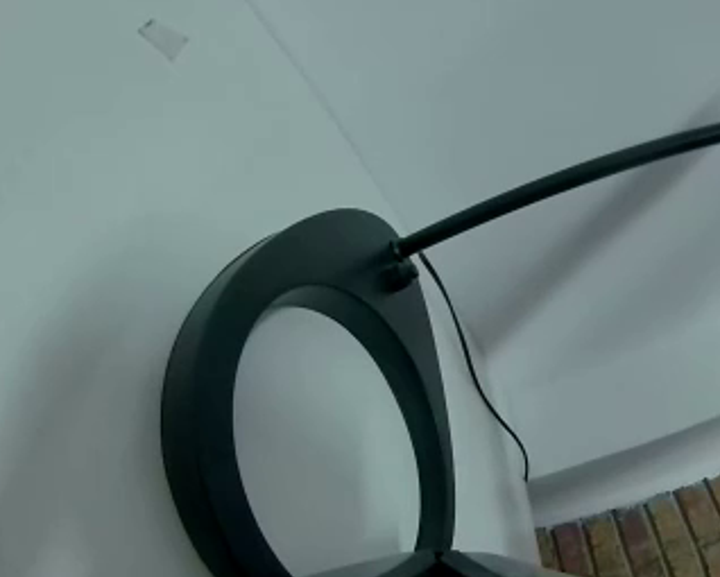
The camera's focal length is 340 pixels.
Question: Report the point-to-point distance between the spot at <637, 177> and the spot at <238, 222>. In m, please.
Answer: 0.347 m

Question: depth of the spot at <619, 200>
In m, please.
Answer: 0.289 m

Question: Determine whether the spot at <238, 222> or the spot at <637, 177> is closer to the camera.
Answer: the spot at <238, 222>

